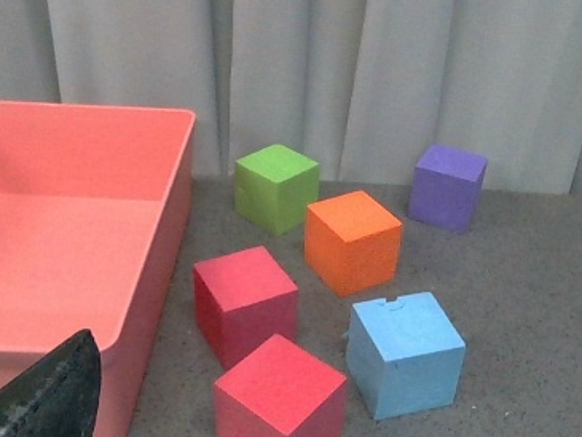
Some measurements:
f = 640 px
- horizontal and vertical fingertip correction for the pink cube @ x=279, y=404: 0.023 m to the left, 0.207 m down
- the pink cube @ x=279, y=404 distance along gripper axis: 0.199 m
